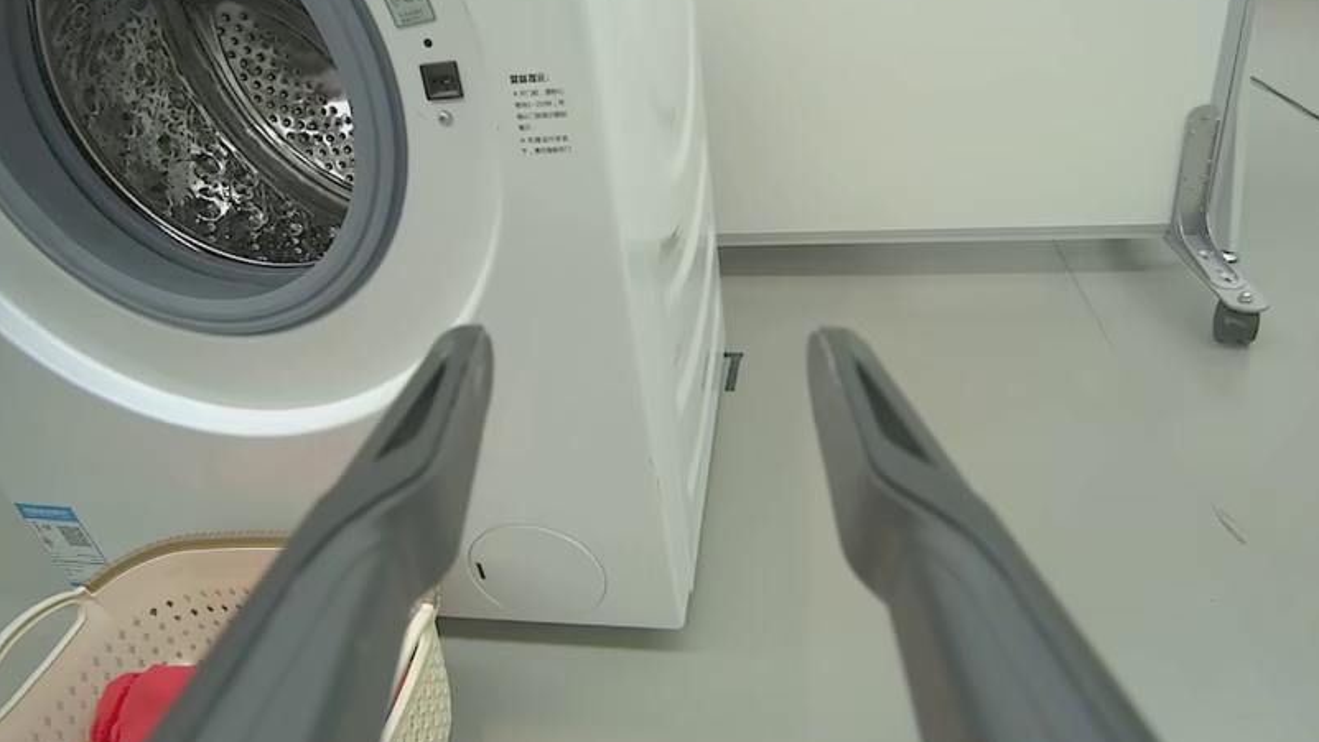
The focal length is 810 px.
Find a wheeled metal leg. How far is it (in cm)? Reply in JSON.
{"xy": [1235, 321], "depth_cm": 89.6}
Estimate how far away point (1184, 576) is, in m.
0.664
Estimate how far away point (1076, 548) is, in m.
0.706
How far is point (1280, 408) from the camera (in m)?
0.818
